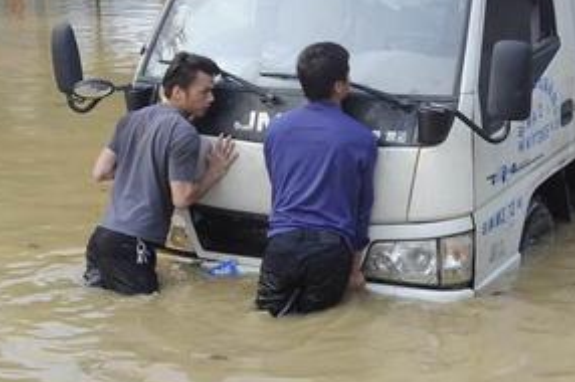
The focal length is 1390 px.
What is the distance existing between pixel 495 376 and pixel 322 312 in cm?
92

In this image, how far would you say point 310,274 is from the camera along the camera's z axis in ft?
20.8

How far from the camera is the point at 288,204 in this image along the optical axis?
6.29 metres

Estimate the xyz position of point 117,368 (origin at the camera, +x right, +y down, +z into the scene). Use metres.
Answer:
(-0.76, 0.79, 6.21)

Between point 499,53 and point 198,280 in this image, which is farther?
point 198,280

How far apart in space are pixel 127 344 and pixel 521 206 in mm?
2133

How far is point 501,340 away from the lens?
6453 mm

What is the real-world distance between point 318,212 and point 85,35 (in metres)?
12.2

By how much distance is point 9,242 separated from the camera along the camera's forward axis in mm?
8306

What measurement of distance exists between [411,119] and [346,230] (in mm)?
590

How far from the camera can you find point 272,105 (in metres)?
6.58

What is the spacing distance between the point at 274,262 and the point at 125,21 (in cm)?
1341

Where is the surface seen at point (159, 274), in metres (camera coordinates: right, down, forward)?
(-0.68, 0.44, 7.33)

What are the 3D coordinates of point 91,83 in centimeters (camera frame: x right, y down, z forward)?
(-99, -54, 693)

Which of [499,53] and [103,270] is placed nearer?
[499,53]

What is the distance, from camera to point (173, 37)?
713cm

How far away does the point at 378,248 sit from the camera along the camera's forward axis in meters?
6.49

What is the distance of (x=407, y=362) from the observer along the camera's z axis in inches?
243

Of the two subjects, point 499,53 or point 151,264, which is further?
point 151,264

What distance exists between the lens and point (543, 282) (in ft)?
24.4

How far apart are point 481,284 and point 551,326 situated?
0.44m
